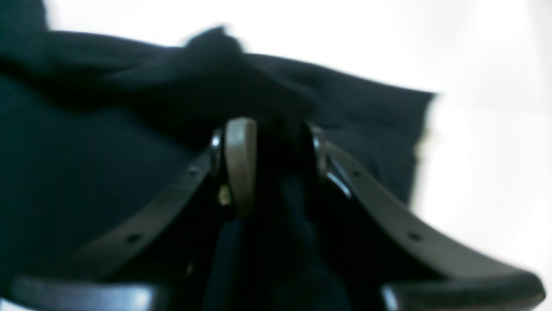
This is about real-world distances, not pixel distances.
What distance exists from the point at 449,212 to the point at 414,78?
0.314 feet

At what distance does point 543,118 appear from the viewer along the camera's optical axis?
0.162 meters

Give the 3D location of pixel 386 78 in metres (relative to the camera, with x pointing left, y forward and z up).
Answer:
(-0.079, 0.170, 0.055)

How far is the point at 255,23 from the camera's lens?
18.6 centimetres

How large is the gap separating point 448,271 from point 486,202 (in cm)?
12.8

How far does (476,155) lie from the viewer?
148 mm

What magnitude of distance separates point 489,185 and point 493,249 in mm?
38

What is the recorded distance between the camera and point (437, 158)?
5.71 inches

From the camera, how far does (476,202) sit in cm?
13.6

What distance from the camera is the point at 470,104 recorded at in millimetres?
164

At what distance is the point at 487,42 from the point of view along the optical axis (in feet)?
0.627

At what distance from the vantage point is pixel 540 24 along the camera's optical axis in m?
0.205

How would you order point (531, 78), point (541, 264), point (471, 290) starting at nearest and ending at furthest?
point (471, 290), point (541, 264), point (531, 78)

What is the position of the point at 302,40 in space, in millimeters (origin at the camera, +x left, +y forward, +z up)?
(-20, 181, 88)

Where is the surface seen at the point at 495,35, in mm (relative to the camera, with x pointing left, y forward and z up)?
(-183, 195, 101)

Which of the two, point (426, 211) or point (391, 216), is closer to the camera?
point (391, 216)

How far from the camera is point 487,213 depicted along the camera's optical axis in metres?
0.134

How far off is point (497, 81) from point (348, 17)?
0.123 metres

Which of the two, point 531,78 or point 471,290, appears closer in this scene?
point 471,290

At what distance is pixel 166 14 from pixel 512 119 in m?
0.266

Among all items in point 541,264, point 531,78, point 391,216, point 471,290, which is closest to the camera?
point 471,290

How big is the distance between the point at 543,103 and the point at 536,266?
0.120 m

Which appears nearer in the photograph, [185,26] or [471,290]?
[471,290]
